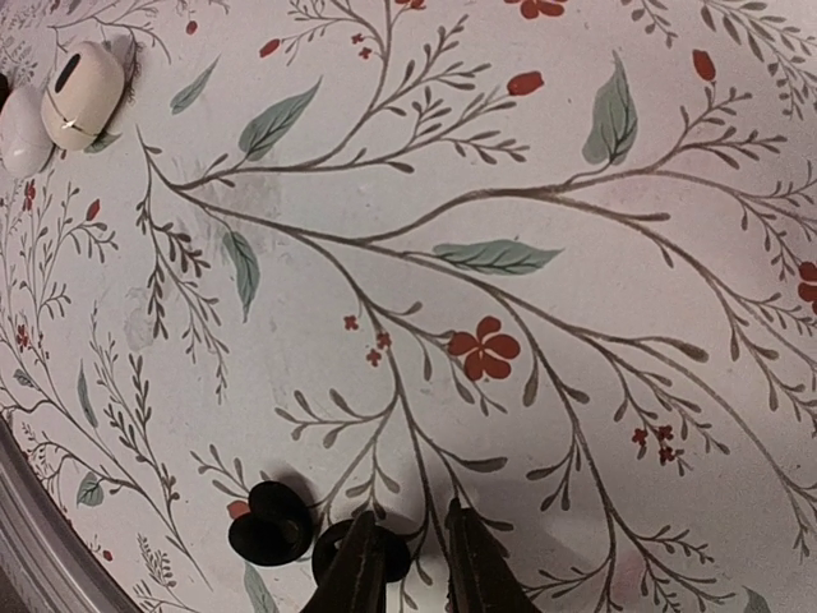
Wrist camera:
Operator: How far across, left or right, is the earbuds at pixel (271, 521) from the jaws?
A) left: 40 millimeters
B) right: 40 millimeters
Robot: A)
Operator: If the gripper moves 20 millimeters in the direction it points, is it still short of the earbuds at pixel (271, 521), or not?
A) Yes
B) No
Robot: B)
